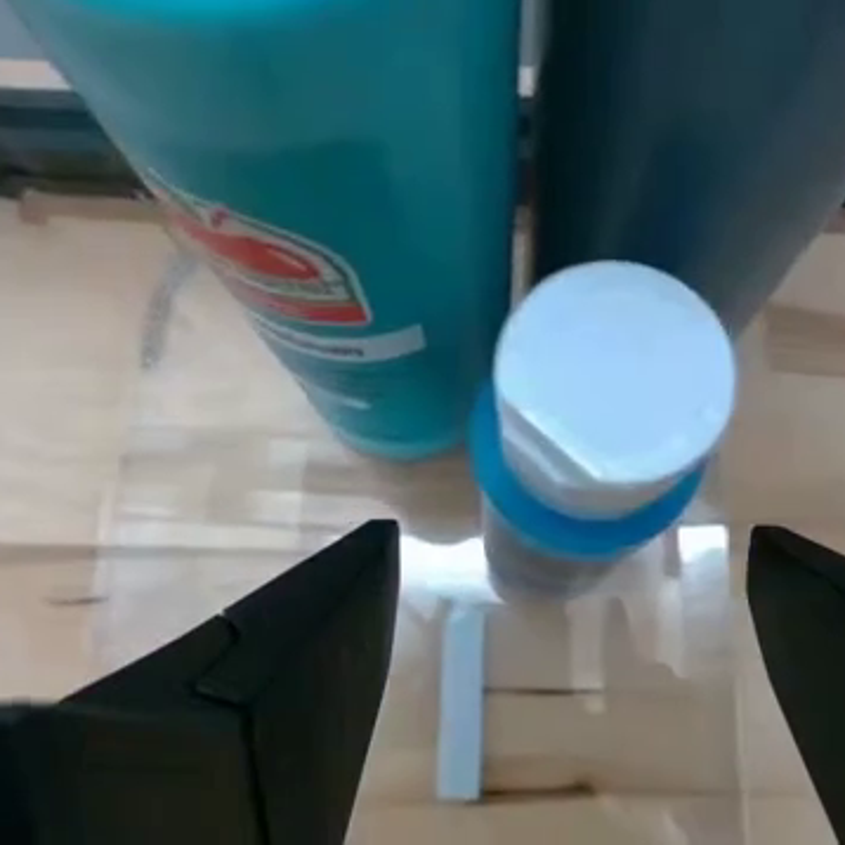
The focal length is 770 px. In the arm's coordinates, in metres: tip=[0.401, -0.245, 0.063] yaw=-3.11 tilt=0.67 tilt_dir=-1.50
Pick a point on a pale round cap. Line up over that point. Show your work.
Pale round cap: pixel (610, 421)
Spot straight below the gripper: (576, 553)
Gap right in the picture ≈ 0.002 m
Gap up in the picture ≈ 0.010 m
Picture right, in the arm's axes = (cos(yaw), sin(yaw)) = (cos(-3.11), sin(-3.11)) = (-1.000, -0.032)
Picture up, in the arm's axes = (-sin(yaw), cos(yaw)) = (0.032, -1.000)
Move = gap right × picture right + gap up × picture up = 0.002 × (-1.000, -0.032) + 0.010 × (0.032, -1.000) = (-0.002, -0.010) m
Goal = tip + move = (0.401, -0.245) + (-0.002, -0.010) = (0.399, -0.255) m
Length of the move = √((-0.002)² + (-0.010)²) = 0.010 m
Lined up before the move (within 0.02 m)? 0.010 < 0.02, so yes
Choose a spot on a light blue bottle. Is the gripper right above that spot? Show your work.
Light blue bottle: pixel (303, 208)
Spot straight below the gripper: (576, 553)
Gap right in the picture ≈ -0.030 m
Gap up in the picture ≈ 0.030 m
Picture right, in the arm's axes = (cos(yaw), sin(yaw)) = (cos(-3.11), sin(-3.11)) = (-1.000, -0.032)
Picture up, in the arm's axes = (-sin(yaw), cos(yaw)) = (0.032, -1.000)
Move = gap right × picture right + gap up × picture up = -0.030 × (-1.000, -0.032) + 0.030 × (0.032, -1.000) = (0.031, -0.029) m
Goal = tip + move = (0.401, -0.245) + (0.031, -0.029) = (0.432, -0.274) m
Length of the move = √(0.031² + (-0.029)²) = 0.042 m
Lined up (within 0.02 m)? 0.042 ≥ 0.02, so no
